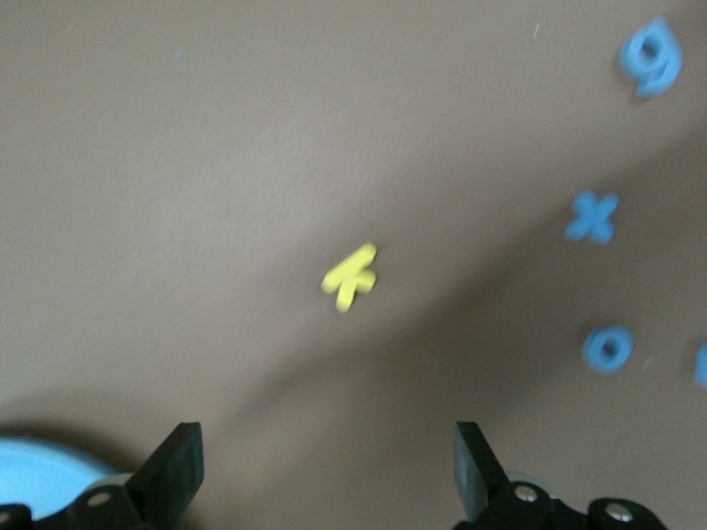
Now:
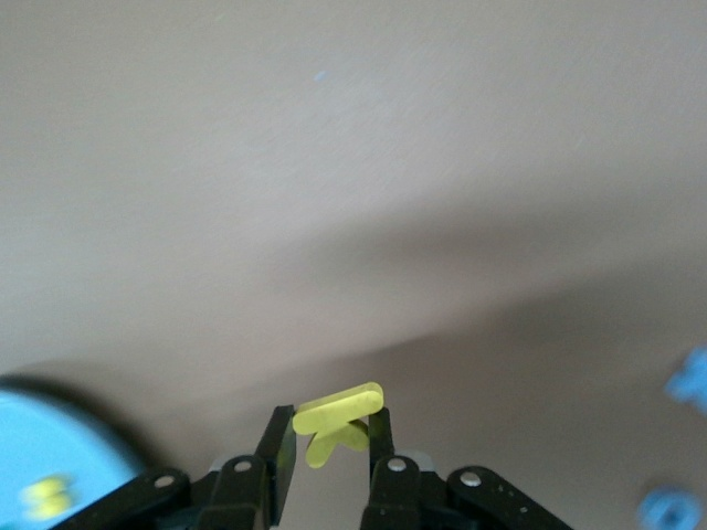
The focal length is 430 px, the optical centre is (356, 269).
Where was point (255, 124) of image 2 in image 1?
[135, 115]
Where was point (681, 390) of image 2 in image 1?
[577, 234]
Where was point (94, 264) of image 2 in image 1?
[21, 292]
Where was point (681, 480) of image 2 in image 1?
[606, 314]
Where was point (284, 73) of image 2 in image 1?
[147, 62]
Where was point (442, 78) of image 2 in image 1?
[286, 28]
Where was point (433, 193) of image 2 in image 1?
[311, 129]
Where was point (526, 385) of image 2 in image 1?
[450, 274]
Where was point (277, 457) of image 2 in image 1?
on the gripper
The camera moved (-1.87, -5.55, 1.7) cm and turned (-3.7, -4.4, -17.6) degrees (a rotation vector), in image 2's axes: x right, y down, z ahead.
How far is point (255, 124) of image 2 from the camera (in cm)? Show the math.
In image 1: (135, 115)
Lens distortion: small
Without the rotation = (135, 115) rotated by (3.7, 4.4, 17.6) degrees = (229, 33)
Parallax in y = 33 - 124 = -91 px
Pixels from centre = 33 - 269 = -236 px
Depth = (focal length × move down - pixels from centre × move ahead) / parallax = (430 × (-5.55) - (-236) × 1.7) / (-91) = (-2386.5 - (-401.2)) / (-91) = -1985.3 / (-91) = 21.8 cm
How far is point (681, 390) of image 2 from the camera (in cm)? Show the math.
In image 1: (577, 234)
Lens distortion: small
Without the rotation = (577, 234) rotated by (3.7, 4.4, 17.6) degrees = (625, 281)
Parallax in y = 281 - 390 = -109 px
Pixels from centre = 281 - 269 = 12 px
Depth = (focal length × move down - pixels from centre × move ahead) / parallax = (430 × (-5.55) - 12 × 1.7) / (-109) = (-2386.5 - 20.4) / (-109) = -2406.9 / (-109) = 22.1 cm
